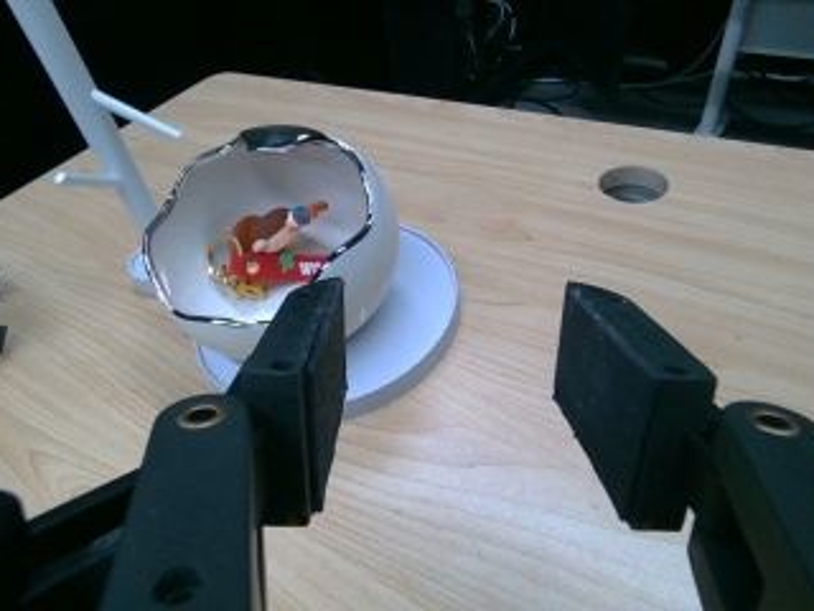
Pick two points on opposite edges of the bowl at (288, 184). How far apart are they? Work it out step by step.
Physical size ≈ 13.4 cm
Edges: (147, 265), (393, 211)
Size in the image = sqrt((393 - 147)^2 + (265 - 211)^2) = 252 px
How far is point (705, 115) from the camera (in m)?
1.510
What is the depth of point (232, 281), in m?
0.336
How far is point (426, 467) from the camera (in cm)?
27.6
